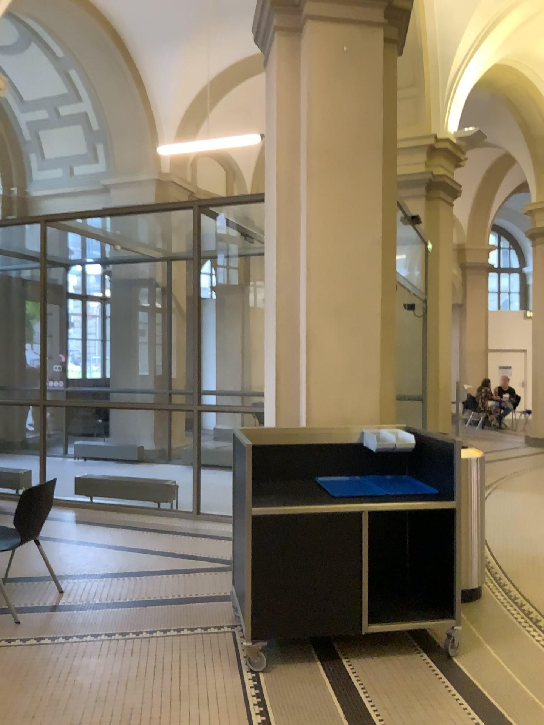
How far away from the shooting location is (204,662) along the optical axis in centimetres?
322

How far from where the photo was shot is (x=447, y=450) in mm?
3506

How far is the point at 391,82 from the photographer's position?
13.8 feet

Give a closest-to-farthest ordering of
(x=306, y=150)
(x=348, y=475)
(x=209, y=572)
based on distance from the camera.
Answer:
(x=348, y=475) < (x=306, y=150) < (x=209, y=572)

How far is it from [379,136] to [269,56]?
0.98 metres

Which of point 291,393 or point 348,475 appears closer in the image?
point 348,475

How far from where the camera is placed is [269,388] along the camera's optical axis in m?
4.36

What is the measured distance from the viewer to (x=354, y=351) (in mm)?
4164

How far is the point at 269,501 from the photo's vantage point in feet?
11.8

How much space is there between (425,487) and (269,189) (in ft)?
7.51

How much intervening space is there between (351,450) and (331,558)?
34.1 inches

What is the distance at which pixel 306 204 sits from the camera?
163 inches

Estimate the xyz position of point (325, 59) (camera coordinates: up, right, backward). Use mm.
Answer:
(2040, 357, -4121)

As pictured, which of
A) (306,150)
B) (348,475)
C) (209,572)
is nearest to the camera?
(348,475)

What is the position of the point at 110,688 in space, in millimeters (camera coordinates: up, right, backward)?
(-1606, -797, -2979)

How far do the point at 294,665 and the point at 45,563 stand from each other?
6.97 feet

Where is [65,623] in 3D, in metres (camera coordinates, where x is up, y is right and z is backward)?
(-1.60, -1.27, -3.70)

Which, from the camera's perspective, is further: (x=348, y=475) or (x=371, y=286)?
(x=371, y=286)

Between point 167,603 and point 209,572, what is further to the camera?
point 209,572

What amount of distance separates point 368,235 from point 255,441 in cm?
161

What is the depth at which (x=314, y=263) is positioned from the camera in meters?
4.11

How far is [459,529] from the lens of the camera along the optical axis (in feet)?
11.5

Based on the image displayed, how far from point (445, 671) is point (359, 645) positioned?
476mm
